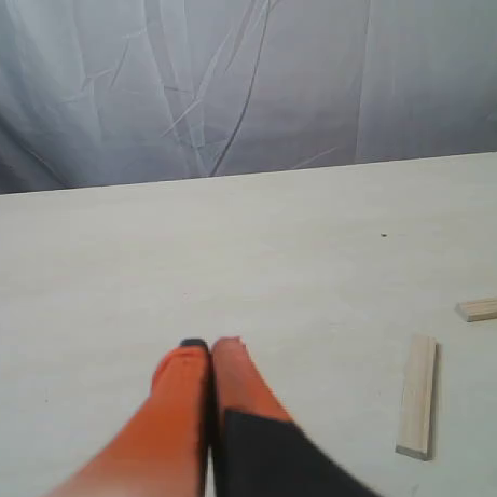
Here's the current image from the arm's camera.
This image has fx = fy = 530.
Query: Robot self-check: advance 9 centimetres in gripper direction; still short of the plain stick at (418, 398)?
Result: yes
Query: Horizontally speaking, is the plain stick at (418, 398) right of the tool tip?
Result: yes
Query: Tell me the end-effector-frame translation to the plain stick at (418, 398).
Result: right: 14.2 centimetres; down: 15.9 centimetres; forward: 20.0 centimetres
